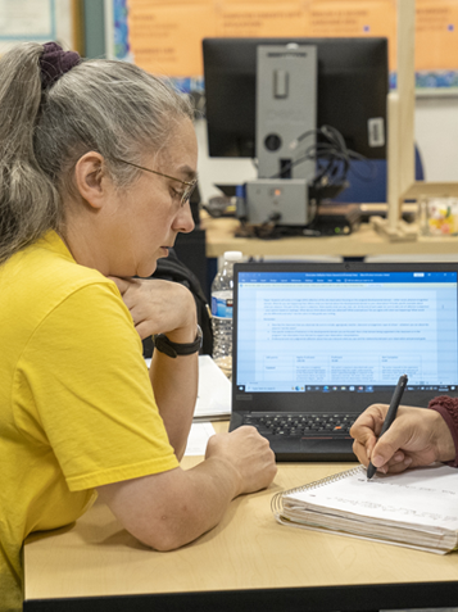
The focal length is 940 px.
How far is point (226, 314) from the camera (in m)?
2.07
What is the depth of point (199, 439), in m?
1.42
